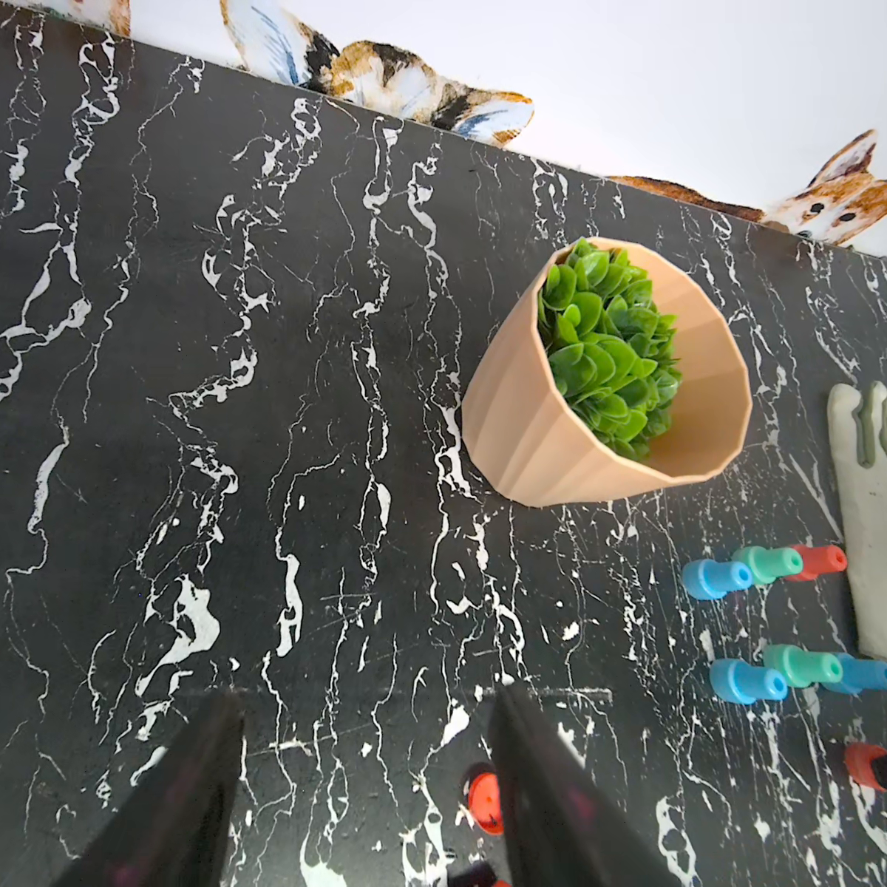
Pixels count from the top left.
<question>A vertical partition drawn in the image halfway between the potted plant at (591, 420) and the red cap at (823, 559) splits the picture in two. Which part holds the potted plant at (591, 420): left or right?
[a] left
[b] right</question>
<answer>a</answer>
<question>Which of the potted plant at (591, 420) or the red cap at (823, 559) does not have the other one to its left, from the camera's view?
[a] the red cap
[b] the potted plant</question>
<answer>b</answer>
